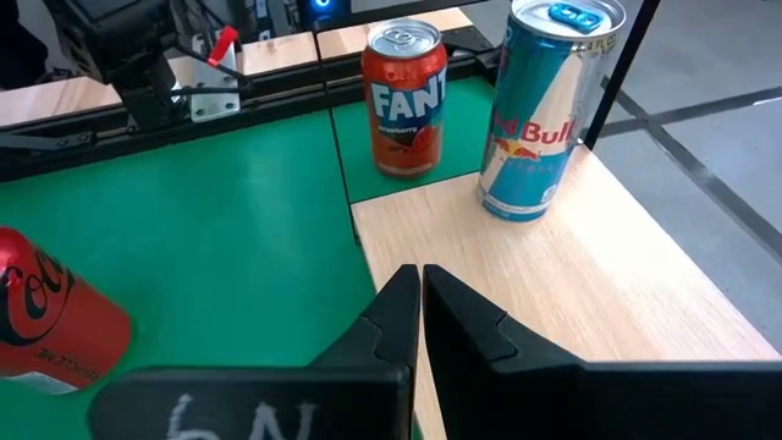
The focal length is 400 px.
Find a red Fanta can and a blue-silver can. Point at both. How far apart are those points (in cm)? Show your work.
Red Fanta can: pixel (406, 99), depth ~ 29.9 cm
Blue-silver can: pixel (545, 110), depth ~ 20.2 cm
Gap across the image ~ 7.5 cm
Depth gap = 29.9 - 20.2 = 9.7 cm
Distance = sqrt(gap across the image**2 + depth gap**2) = sqrt(7.5**2 + 9.7**2) = 12.3 cm
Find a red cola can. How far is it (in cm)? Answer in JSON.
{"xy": [50, 319], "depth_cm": 21.8}
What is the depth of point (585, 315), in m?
0.23
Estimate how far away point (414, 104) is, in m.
0.30
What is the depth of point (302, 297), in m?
0.30
